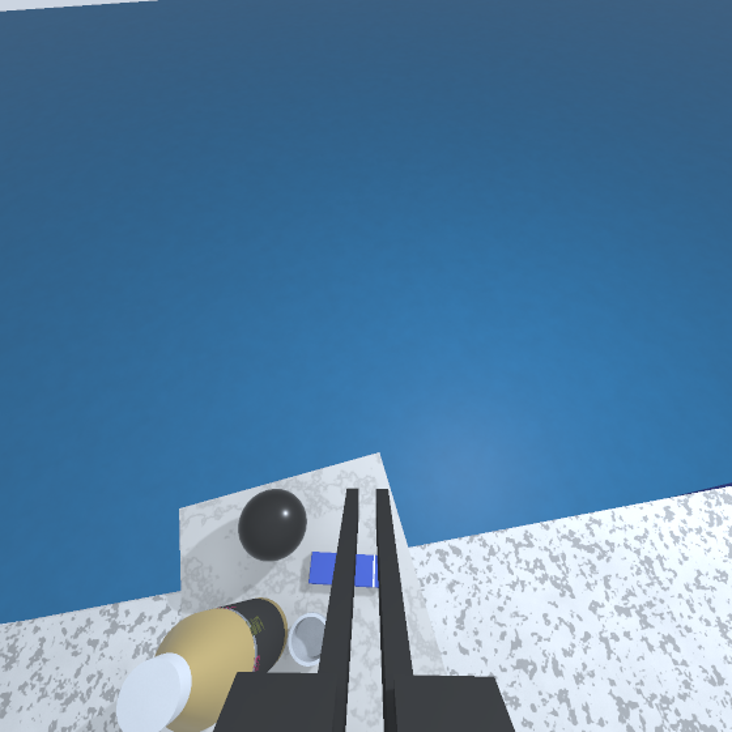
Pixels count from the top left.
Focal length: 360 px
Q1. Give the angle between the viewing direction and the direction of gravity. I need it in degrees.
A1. 30°

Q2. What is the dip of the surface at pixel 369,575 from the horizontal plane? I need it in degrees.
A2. 0°

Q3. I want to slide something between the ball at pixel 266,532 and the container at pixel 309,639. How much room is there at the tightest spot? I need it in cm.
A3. 5.1 cm

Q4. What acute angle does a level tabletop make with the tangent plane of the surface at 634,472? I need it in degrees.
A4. 0°

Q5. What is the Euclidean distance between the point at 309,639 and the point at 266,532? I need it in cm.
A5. 11.1 cm

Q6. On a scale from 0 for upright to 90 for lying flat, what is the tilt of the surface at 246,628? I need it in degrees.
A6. 1°

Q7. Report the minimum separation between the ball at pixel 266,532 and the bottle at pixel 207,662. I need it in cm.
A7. 3.1 cm

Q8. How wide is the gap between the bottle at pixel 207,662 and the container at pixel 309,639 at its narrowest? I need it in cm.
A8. 0.5 cm

